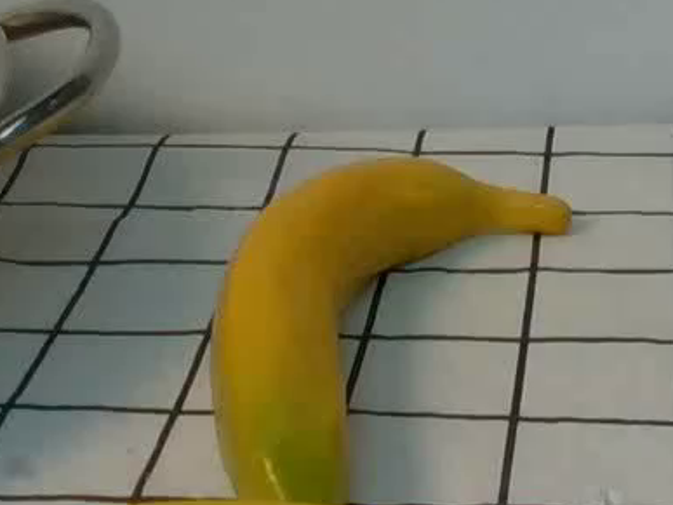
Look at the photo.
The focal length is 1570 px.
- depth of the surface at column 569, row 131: 0.592 m
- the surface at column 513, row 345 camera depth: 0.468 m
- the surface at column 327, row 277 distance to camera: 0.465 m
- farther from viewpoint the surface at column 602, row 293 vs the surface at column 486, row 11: the surface at column 486, row 11
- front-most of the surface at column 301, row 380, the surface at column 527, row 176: the surface at column 301, row 380
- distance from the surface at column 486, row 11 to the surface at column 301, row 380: 0.228 m
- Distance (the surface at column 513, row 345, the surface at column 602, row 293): 0.040 m
